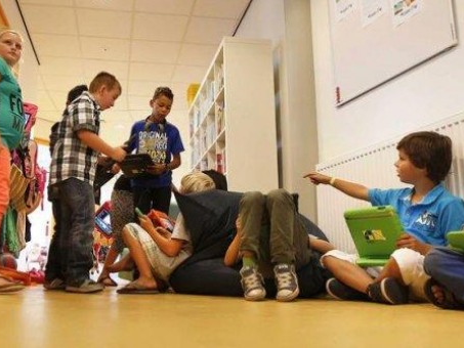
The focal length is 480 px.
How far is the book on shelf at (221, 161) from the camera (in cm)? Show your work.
Edge pixels: (223, 149), (223, 173)
True size ≈ 20.6 cm
Apparent size = 173 - 149 = 24 px
Depth = focal length × true size / apparent size = 480 × 20.6 / 24 = 412.0 cm
